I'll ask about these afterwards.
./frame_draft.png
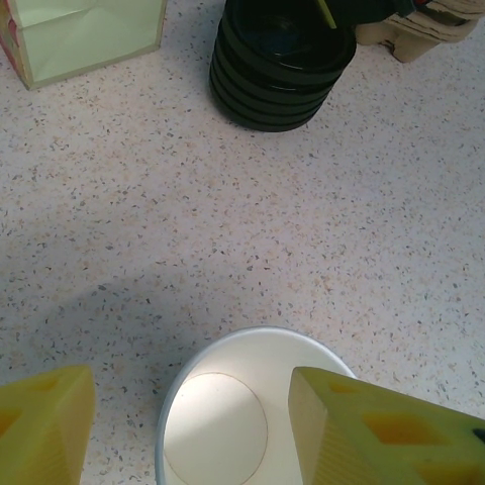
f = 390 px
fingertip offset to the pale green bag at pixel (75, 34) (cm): left by 8, up by 8, forward by 22
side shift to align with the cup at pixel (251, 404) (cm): right by 4
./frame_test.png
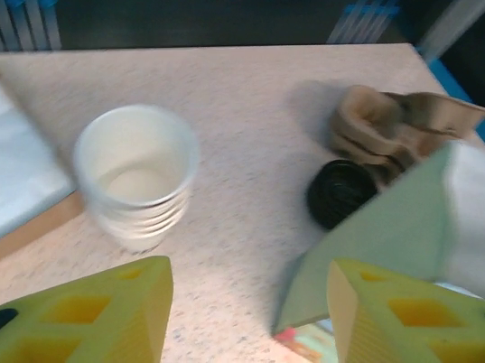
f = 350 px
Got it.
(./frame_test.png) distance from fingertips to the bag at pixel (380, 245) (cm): 20
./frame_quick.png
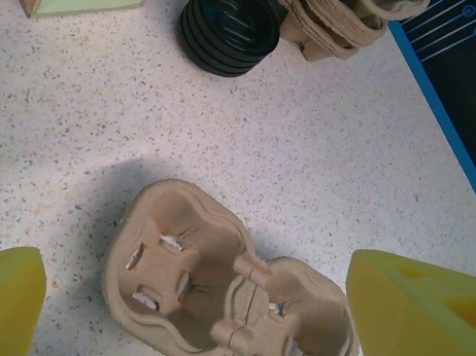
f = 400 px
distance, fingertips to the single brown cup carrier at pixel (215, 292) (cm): 20
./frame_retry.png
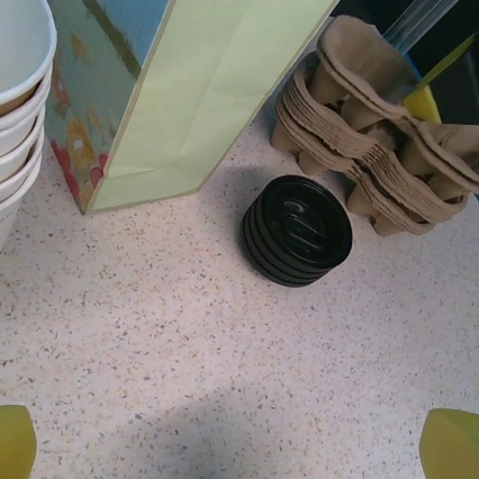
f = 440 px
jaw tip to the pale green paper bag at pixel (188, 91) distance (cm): 21
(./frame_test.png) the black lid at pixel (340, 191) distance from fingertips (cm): 40
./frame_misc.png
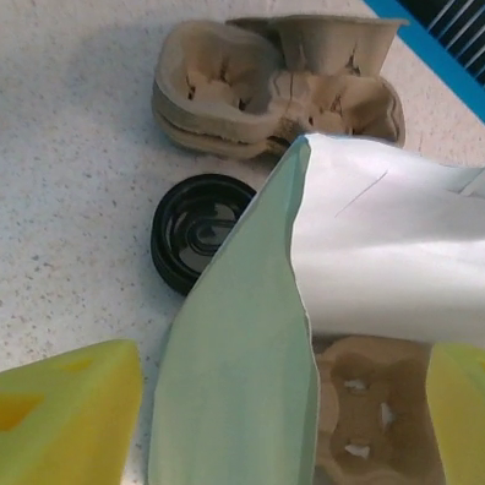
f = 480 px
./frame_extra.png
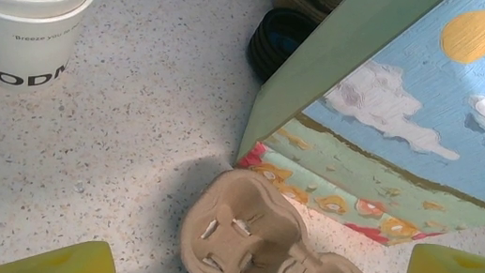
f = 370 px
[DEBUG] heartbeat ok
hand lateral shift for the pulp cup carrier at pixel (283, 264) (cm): right by 2
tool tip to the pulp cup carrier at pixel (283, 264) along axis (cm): 15
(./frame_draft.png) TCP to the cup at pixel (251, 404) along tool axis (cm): 10
